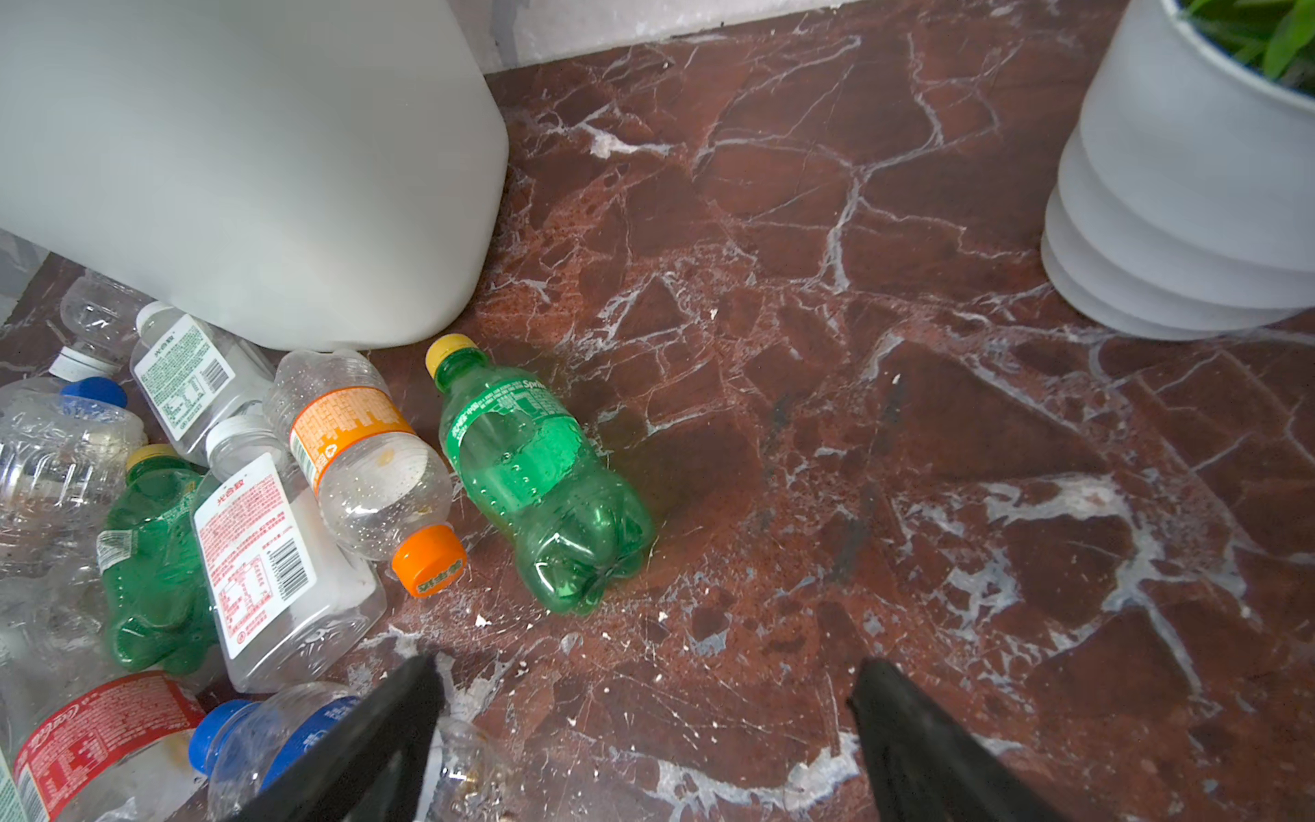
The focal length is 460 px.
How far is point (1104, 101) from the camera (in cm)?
16.5
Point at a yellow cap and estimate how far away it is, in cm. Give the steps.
Location: (448, 357)
Endpoints: (425, 364), (466, 336)
Span in the image = sqrt((466 - 425)^2 + (364 - 336)^2) = 50 px
True span ≈ 2.6 cm
Distance = focal length * true span / span in the image = 460 * 2.6 / 50 = 23.9 cm
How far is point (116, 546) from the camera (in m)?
0.277
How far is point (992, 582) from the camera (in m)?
0.194
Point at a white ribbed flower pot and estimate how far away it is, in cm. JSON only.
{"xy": [1182, 213], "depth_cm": 15.2}
